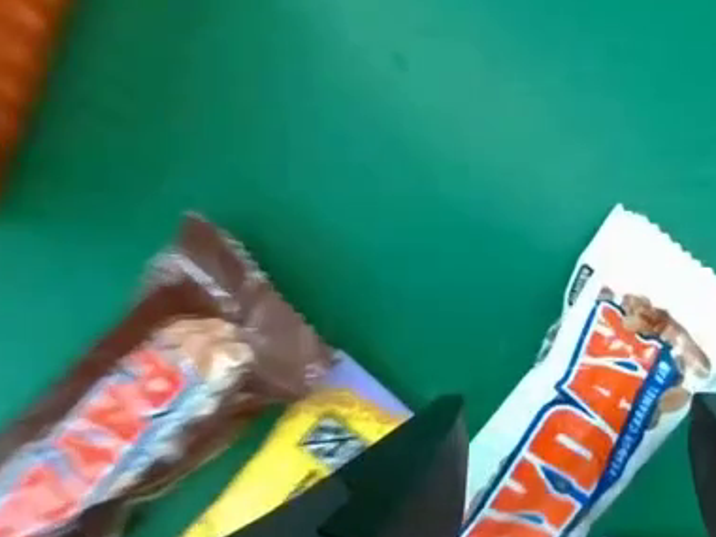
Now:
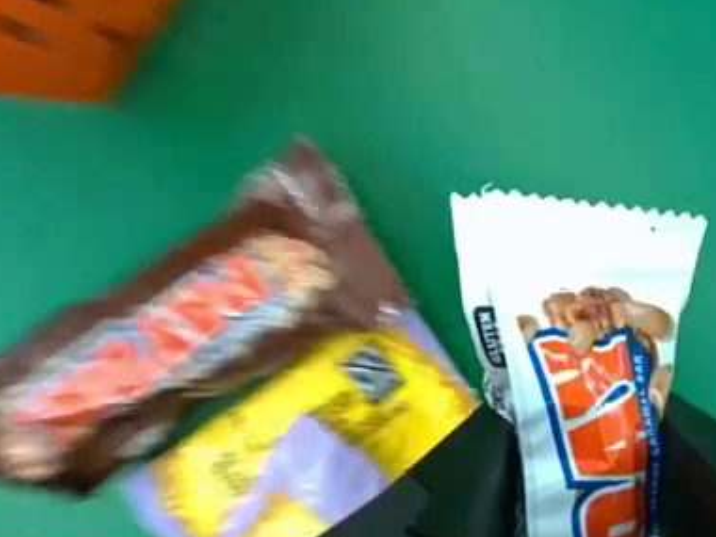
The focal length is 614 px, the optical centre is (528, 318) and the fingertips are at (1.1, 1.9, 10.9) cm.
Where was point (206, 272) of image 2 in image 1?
[117, 374]
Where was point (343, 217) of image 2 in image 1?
[250, 285]
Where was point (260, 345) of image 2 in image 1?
[187, 438]
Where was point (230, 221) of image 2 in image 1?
[132, 316]
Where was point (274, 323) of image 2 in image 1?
[197, 412]
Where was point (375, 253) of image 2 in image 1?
[292, 315]
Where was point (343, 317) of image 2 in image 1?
[269, 390]
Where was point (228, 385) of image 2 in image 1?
[164, 485]
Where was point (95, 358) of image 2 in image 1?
[15, 489]
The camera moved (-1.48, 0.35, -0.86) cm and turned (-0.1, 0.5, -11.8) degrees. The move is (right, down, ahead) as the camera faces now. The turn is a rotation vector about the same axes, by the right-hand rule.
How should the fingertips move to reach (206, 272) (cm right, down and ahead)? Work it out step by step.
Same point in image 1: (117, 374)
Lens distortion: small
Without the rotation = (117, 374) rotated by (0.1, -0.5, 11.8) degrees = (107, 287)
Parallax in x = 107 - 206 = -99 px
Pixels from centre = 107 - 528 = -421 px
Depth = (focal length * move right - pixels from centre * move ahead) / parallax = (614 * (-1.48) - (-421) * (-0.86)) / (-99) = (-908.72 - 362.06) / (-99) = -1270.78 / (-99) = 12.8 cm
Right of the camera = (x - centre x) * depth / focal length = (206 - 528) * 12.8 / 614 = -6.7 cm
Down from the camera = (y - centre y) * depth / focal length = (272 - 318) * 12.8 / 614 = -1.0 cm
Offset = (right, down, depth) - fingertips = (-6.7, -1.0, 12.8) - (1.1, 1.9, 10.9) = (-7.8, -2.9, 1.9) cm
Between the fingers? no
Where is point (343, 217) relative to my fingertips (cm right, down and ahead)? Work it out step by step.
Same point in image 1: (250, 285)
Lens distortion: small
Without the rotation = (250, 285) rotated by (0.1, -0.5, 11.8) degrees = (256, 227)
Parallax in x = 256 - 343 = -87 px
Pixels from centre = 256 - 528 = -272 px
Depth = (focal length * move right - pixels from centre * move ahead) / parallax = (614 * (-1.48) - (-272) * (-0.86)) / (-87) = (-908.72 - 233.92) / (-87) = -1142.64 / (-87) = 13.1 cm
Right of the camera = (x - centre x) * depth / focal length = (343 - 528) * 13.1 / 614 = -3.9 cm
Down from the camera = (y - centre y) * depth / focal length = (217 - 318) * 13.1 / 614 = -2.2 cm
Offset = (right, down, depth) - fingertips = (-3.9, -2.2, 13.1) - (1.1, 1.9, 10.9) = (-5.0, -4.1, 2.2) cm
Between the fingers? no
